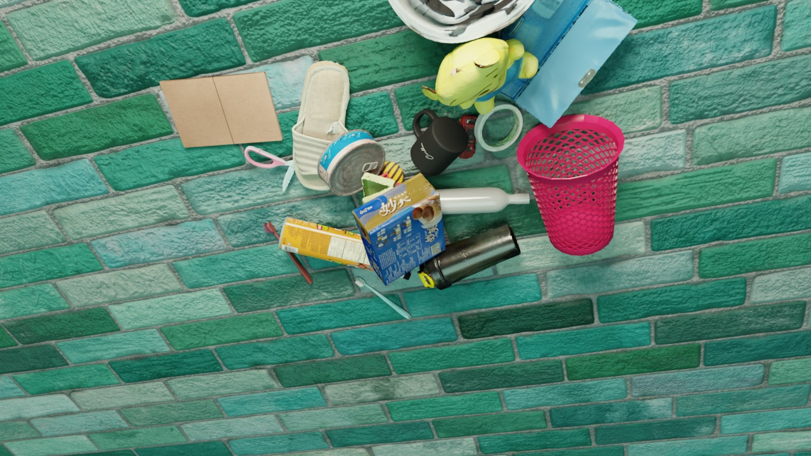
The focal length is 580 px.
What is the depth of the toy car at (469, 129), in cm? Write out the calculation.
Edge pixels: (468, 114), (467, 159)
Physical size across the line of sight ≈ 8.6 cm
Apparent size = √((468 - 467)² + (159 - 114)²) = 45 px
Distance = focal length × physical size / apparent size = 580 × 8.6 / 45 = 110.8 cm
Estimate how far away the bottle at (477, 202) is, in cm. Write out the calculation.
Edge pixels: (440, 201), (530, 199)
Physical size across the line of sight ≈ 18.4 cm
Apparent size = √((530 - 440)² + (201 - 199)²) = 90 px
Distance = focal length × physical size / apparent size = 580 × 18.4 / 90 = 118.6 cm
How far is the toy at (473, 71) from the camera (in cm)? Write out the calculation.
Edge pixels: (442, 104), (520, 41)
Physical size across the line of sight ≈ 15.9 cm
Apparent size = √((520 - 442)² + (104 - 41)²) = 100 px
Distance = focal length × physical size / apparent size = 580 × 15.9 / 100 = 92.2 cm
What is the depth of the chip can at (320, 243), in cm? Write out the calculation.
Edge pixels: (279, 236), (367, 256)
Physical size across the line of sight ≈ 19.8 cm
Apparent size = √((367 - 279)² + (256 - 236)²) = 90 px
Distance = focal length × physical size / apparent size = 580 × 19.8 / 90 = 127.6 cm
